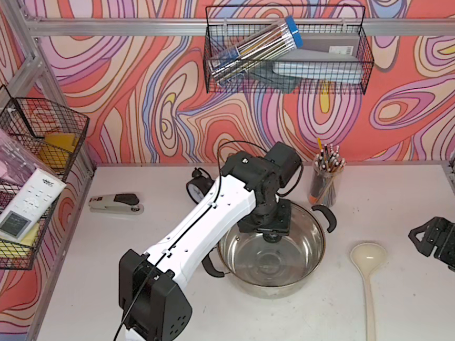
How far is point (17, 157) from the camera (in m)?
0.743
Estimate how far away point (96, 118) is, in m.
1.126
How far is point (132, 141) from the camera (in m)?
1.195
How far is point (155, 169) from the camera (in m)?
1.259
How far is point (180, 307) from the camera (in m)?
0.526
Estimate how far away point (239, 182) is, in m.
0.586
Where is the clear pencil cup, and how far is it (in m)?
(329, 161), 1.006 m
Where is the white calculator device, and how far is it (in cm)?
(32, 200), 69.6 cm
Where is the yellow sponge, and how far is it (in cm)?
(57, 147), 79.0 cm
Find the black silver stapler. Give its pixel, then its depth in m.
(116, 202), 1.084 m
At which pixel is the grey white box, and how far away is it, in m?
(320, 57), 0.891 m
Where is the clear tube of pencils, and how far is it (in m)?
(284, 38), 0.788 m
